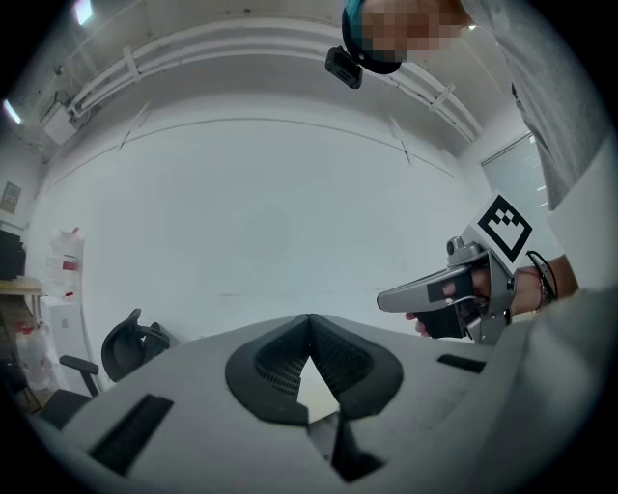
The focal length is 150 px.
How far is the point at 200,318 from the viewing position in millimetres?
538

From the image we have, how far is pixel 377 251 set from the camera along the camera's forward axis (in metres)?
0.761

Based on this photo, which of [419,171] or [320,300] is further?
[419,171]

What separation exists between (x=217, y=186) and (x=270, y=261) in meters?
0.493

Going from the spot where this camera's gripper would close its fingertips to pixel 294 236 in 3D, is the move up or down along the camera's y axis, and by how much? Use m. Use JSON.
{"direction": "up", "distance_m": 0.094}

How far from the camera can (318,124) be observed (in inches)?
34.41

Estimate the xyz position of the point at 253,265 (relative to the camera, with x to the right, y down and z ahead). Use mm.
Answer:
(-247, 93, 632)

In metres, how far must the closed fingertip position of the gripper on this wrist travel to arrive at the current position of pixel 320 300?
0.585

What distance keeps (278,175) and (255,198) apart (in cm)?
18.5

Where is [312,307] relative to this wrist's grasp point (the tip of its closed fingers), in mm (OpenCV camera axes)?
(11, 234, 532)

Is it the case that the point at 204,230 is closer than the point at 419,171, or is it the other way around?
the point at 204,230

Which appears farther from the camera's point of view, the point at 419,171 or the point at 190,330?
the point at 419,171

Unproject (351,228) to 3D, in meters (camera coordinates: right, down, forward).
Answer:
(0.234, -0.092, 0.757)

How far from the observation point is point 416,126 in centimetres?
121.6

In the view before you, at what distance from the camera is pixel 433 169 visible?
3.509 feet

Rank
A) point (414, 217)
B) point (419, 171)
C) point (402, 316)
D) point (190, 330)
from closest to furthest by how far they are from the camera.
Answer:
point (190, 330)
point (402, 316)
point (414, 217)
point (419, 171)

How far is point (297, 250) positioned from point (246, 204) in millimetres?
345

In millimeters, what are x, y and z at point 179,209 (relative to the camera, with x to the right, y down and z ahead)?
(-677, -186, 606)

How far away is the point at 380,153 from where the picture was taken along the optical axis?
3.056ft

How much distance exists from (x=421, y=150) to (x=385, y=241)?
47.25 inches

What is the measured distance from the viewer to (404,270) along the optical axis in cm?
77.3

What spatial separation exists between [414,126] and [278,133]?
5.417ft

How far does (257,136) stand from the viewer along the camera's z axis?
76.6 cm

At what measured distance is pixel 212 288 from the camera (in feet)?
1.897

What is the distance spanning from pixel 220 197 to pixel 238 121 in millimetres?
629

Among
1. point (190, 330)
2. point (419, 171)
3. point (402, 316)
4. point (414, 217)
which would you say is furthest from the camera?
point (419, 171)

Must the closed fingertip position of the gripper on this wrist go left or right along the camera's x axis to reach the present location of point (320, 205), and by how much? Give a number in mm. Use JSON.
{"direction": "right", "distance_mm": 55}
